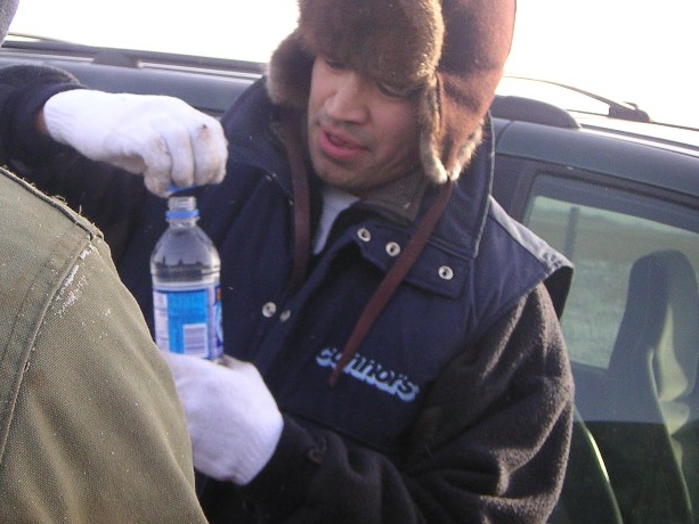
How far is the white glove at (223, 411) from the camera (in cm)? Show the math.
Edges: (203, 359), (239, 485)
Physical size ≈ 12.3 cm
Apparent size = √((239 - 203)² + (485 - 359)²) = 131 px
Focal length ≈ 1680 px
Depth = focal length · physical size / apparent size = 1680 · 12.3 / 131 = 157.7 cm
